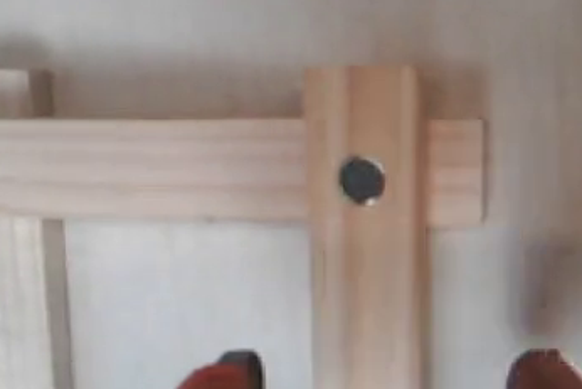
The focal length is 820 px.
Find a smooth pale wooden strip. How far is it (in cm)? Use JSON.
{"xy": [360, 110], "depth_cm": 12.3}
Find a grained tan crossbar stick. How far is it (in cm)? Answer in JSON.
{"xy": [372, 172], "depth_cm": 12.3}
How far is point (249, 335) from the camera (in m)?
0.155
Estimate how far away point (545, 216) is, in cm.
13.7
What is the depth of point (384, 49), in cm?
14.1
